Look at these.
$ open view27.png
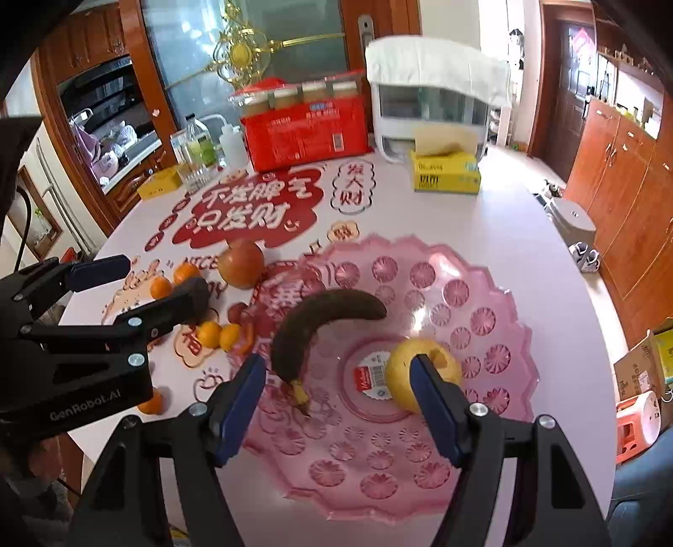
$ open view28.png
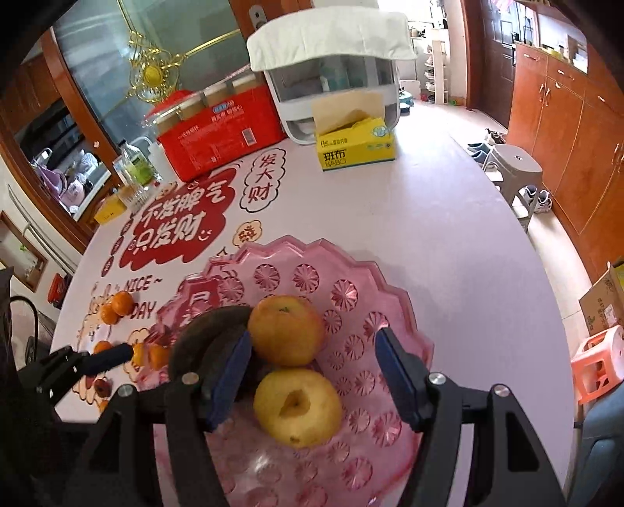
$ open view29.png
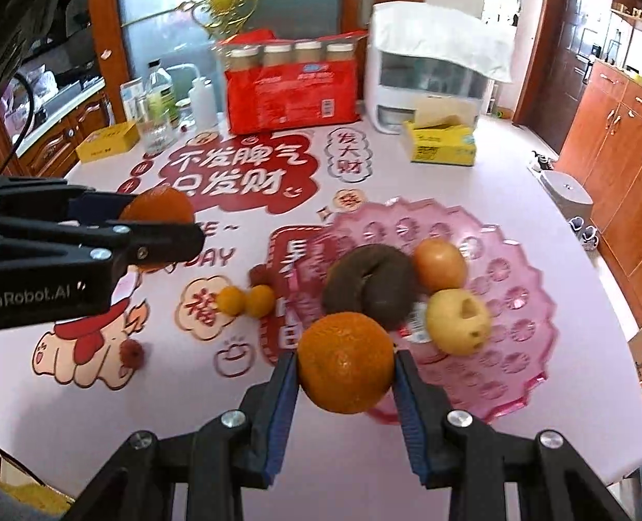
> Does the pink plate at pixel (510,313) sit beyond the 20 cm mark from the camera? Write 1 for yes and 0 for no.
1
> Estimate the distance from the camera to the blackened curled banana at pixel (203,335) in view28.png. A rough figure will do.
21 cm
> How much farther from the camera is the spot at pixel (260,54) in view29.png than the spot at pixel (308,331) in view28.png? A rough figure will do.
36 cm
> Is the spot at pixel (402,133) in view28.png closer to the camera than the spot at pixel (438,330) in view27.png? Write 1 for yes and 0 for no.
0
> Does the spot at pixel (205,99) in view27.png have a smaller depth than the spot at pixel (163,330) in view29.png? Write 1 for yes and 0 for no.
0
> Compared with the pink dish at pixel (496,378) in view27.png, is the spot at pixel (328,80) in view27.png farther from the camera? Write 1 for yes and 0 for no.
1
